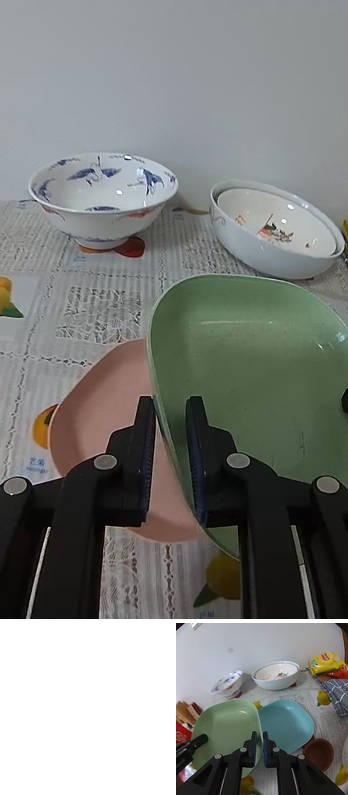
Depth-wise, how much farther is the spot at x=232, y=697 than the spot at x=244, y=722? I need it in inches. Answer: 8.7
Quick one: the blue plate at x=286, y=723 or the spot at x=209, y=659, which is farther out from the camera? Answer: spot at x=209, y=659
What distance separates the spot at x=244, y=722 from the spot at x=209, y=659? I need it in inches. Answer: 18.1
